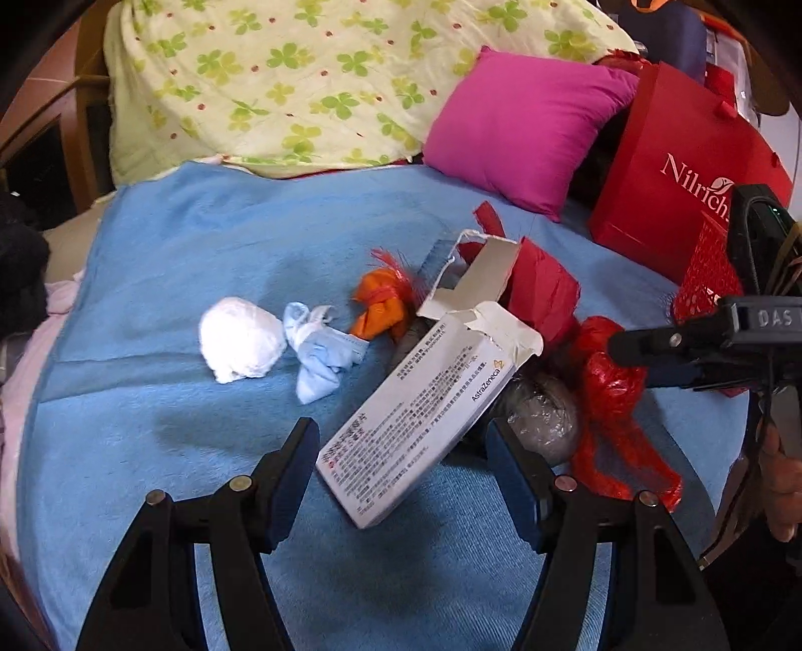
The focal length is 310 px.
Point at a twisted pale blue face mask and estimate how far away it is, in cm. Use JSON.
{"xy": [320, 352], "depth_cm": 17.8}
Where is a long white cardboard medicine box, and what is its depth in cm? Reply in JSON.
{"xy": [425, 409], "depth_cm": 12.7}
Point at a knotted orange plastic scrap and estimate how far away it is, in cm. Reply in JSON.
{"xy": [381, 306], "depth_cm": 20.7}
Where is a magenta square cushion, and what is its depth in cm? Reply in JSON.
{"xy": [522, 129], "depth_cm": 38.4}
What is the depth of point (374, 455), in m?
0.132
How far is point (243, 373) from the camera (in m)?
0.172
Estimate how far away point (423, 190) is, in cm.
45.3
